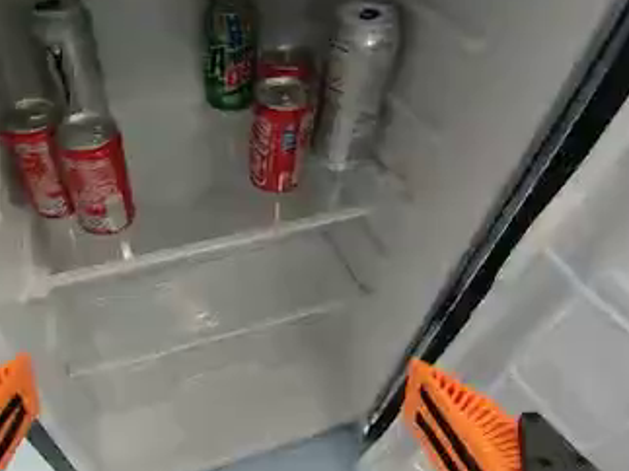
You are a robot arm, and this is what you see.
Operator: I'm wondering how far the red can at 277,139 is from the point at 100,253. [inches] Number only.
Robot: 8.2
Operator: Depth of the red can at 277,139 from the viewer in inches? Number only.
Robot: 18.1
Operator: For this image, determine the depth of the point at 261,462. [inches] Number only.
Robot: 26.2
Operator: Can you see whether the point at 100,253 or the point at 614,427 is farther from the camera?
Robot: point at 100,253
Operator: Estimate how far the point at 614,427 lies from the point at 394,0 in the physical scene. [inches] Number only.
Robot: 15.3
